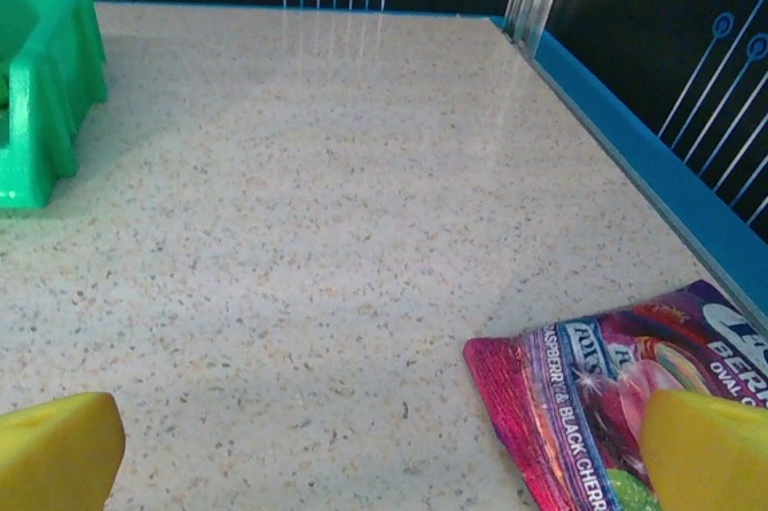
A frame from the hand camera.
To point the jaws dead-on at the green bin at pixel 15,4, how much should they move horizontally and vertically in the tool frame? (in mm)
Go 240 millimetres to the left and 51 millimetres up.
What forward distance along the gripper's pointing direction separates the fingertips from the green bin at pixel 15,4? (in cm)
30.4 centimetres in the pointing direction.
